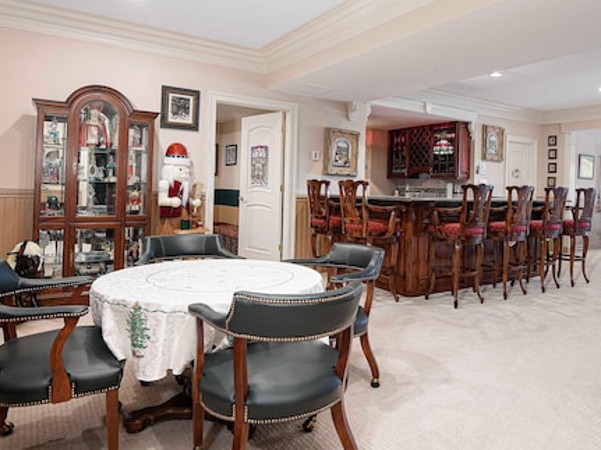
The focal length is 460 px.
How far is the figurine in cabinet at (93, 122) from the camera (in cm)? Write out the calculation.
Opposite edges: (96, 102), (96, 146)
Physical span ≈ 38.2 cm
Span in the image = 146 − 102 = 44 px
Depth = focal length × physical span ÷ span in the image = 460 × 38.2 ÷ 44 = 399.4 cm
